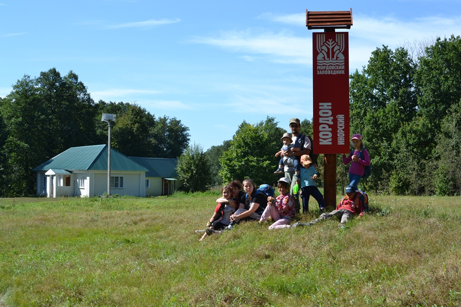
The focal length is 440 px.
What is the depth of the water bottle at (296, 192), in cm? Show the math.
Edges: (296, 183), (295, 199)
True span ≈ 32.6 cm
Span in the image = √((296 − 295)² + (199 − 183)²) = 16 px
Distance = focal length × true span / span in the image = 440 × 32.6 / 16 = 896.5 cm
